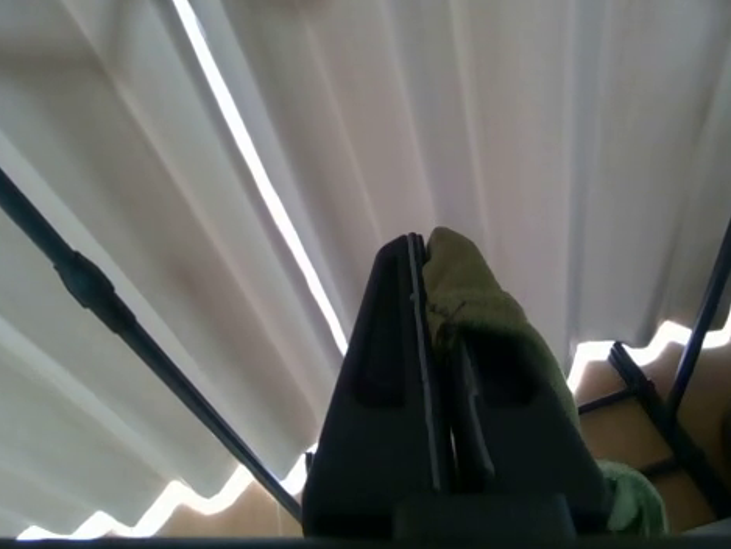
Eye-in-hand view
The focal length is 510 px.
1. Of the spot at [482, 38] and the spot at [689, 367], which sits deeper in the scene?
spot at [689, 367]
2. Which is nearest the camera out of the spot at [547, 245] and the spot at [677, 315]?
spot at [547, 245]
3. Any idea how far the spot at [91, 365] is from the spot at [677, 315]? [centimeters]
118.2
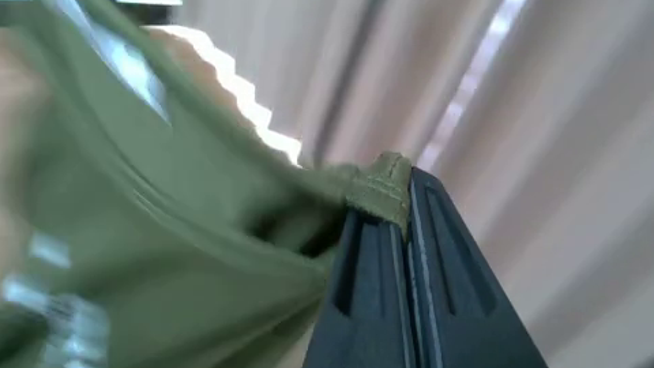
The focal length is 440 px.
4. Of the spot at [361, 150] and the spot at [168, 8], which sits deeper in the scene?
spot at [168, 8]
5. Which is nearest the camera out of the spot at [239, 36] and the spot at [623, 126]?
spot at [623, 126]
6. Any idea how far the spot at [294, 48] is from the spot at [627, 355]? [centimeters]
109.9
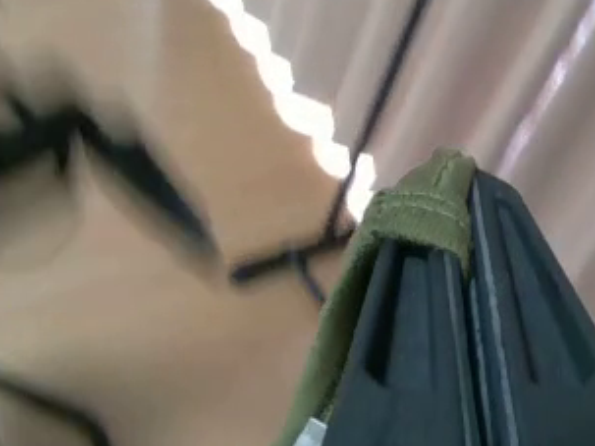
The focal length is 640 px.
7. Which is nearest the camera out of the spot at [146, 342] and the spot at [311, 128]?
spot at [146, 342]
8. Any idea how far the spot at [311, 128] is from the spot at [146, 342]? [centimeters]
64.7
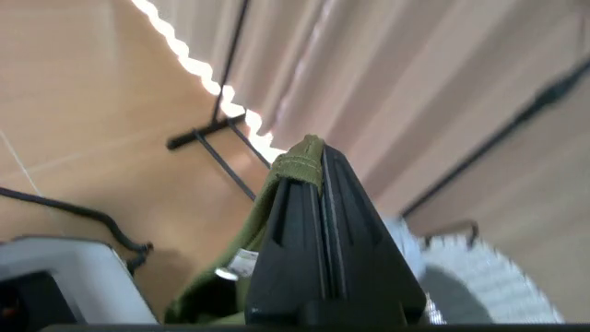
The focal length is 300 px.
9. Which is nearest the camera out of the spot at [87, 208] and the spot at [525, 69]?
spot at [525, 69]
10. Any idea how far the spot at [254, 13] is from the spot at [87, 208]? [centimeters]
82.6
